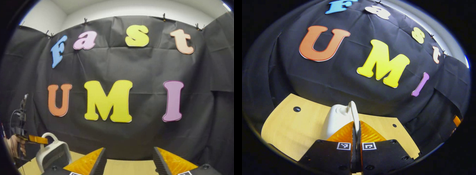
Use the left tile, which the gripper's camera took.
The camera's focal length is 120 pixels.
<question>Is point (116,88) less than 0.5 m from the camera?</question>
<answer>no</answer>
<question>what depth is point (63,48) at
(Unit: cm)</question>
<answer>103</answer>
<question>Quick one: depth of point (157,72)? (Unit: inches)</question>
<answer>31</answer>
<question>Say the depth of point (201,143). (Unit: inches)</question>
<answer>27</answer>
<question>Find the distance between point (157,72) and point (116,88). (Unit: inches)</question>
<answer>13</answer>
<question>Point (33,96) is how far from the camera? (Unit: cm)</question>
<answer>102</answer>
